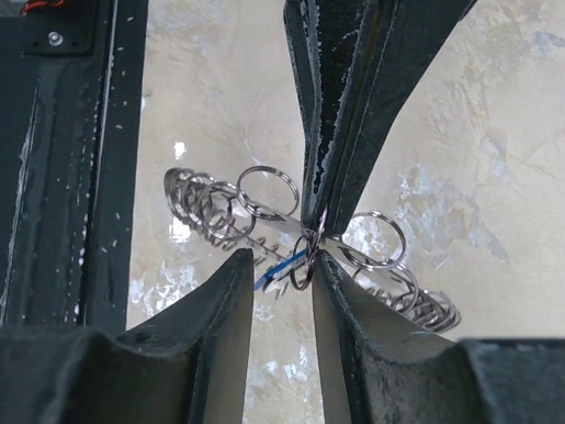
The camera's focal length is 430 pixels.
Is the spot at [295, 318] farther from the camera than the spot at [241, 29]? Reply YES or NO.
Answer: NO
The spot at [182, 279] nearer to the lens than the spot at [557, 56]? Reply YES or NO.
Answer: YES
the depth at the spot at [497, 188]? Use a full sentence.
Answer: The photo places the spot at [497, 188] at a depth of 15.9 inches.
